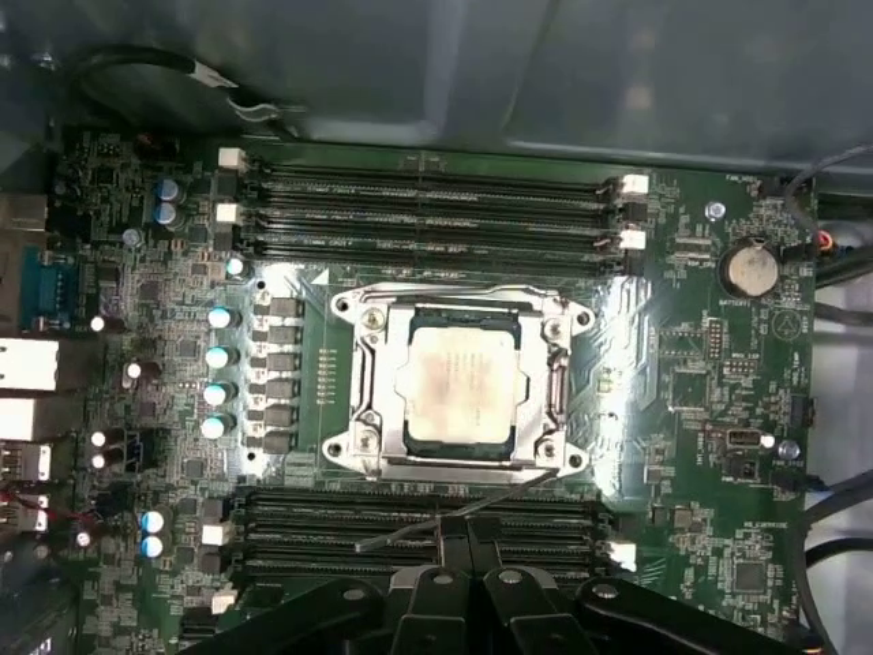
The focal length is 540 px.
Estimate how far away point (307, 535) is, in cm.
20.6
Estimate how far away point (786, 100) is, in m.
0.161
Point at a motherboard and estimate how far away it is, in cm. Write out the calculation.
Pixel: (356, 341)
Edges: (87, 392), (811, 400)
Size in the image = sqrt((811 - 87)**2 + (400 - 392)**2) = 724 px
Physical size ~ 28.3 cm
Distance = focal length * physical size / size in the image = 540 * 28.3 / 724 = 21.1 cm
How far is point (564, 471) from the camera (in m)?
0.212
